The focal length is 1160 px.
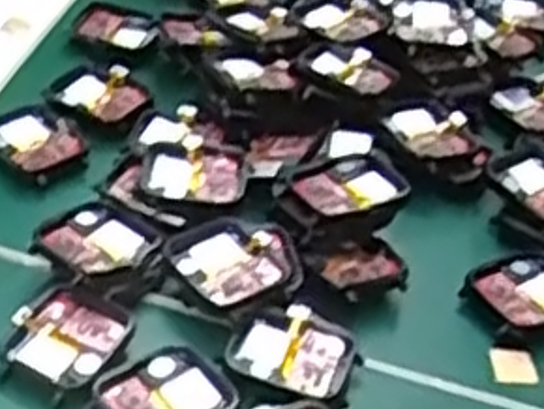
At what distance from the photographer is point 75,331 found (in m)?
0.409

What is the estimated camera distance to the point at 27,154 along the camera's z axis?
1.593ft

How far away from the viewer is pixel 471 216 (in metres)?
0.511

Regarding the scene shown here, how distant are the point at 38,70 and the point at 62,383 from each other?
0.195m

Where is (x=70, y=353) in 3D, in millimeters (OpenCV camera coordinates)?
(-70, 52, 402)

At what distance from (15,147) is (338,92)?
0.145 m

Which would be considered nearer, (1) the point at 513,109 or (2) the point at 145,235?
(2) the point at 145,235

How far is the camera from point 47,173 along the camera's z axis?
1.576 feet

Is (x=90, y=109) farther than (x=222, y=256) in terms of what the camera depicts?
Yes

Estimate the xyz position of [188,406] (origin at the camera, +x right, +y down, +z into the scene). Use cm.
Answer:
(-2.8, 6.8, 38.9)

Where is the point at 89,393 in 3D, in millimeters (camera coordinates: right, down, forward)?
(-62, 64, 388)

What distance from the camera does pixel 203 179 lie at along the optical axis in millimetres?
477

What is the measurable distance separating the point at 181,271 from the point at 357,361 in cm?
7.2

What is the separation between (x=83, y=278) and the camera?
41.5cm

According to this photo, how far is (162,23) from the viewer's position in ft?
1.838

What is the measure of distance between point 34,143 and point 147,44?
0.308ft

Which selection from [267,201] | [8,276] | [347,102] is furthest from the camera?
[347,102]

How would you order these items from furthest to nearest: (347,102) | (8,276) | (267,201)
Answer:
(347,102) > (267,201) > (8,276)

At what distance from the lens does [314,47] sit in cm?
54.5

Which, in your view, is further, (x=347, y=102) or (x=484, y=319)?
(x=347, y=102)

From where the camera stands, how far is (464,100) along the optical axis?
0.547 meters

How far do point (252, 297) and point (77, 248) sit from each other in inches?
2.65

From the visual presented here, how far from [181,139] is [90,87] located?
5.9cm
